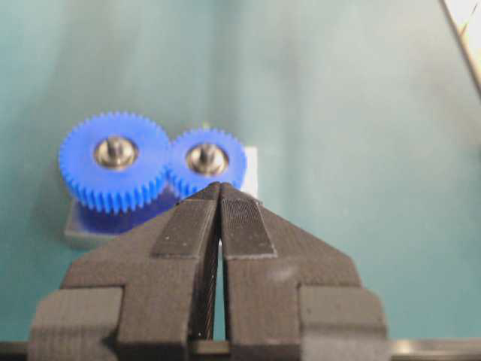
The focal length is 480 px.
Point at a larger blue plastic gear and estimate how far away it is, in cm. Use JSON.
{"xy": [104, 189], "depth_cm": 33.2}
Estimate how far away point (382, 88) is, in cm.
52.4
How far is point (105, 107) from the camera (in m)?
0.470
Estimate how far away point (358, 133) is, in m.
0.479
